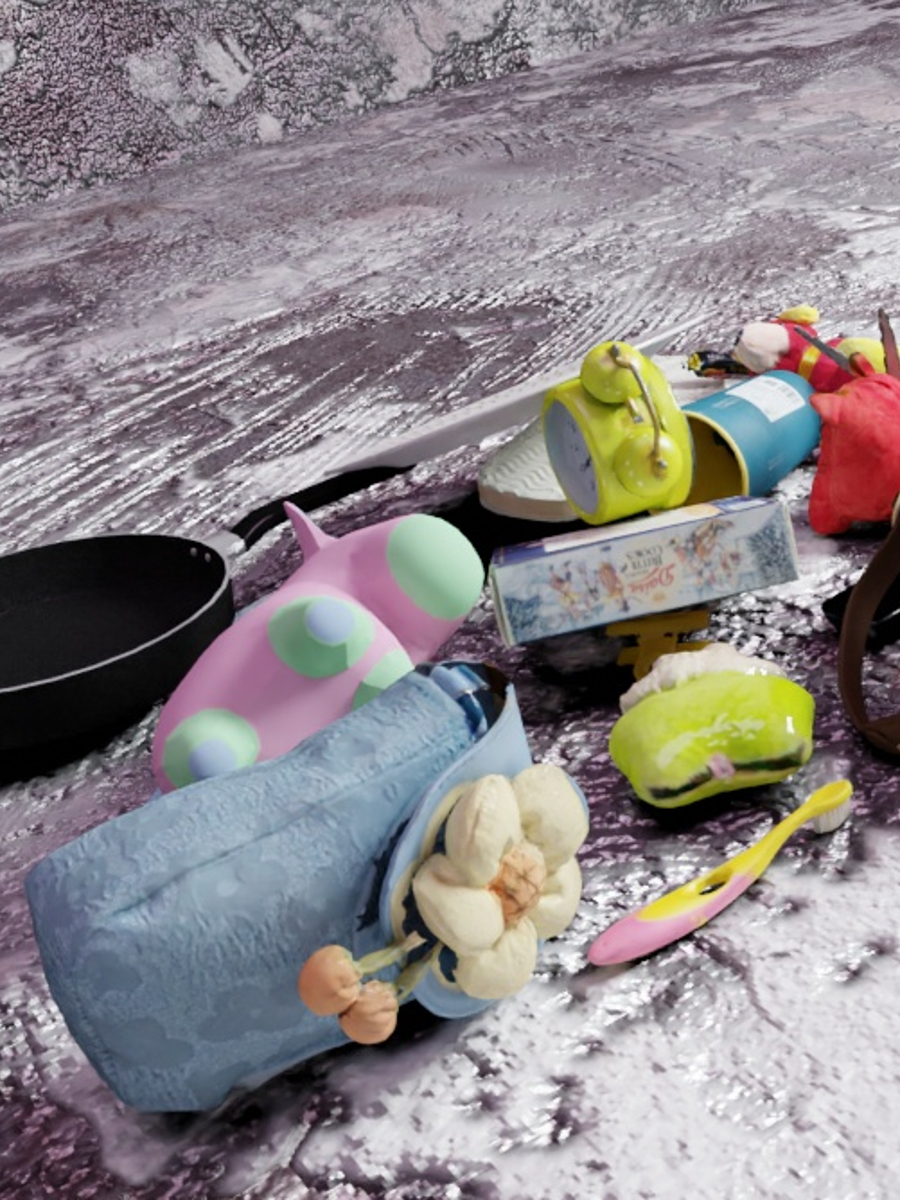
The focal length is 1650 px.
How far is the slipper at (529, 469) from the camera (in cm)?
105.4
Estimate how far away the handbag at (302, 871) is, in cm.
58.4
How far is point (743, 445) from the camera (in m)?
0.950
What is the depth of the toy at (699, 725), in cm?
73.2
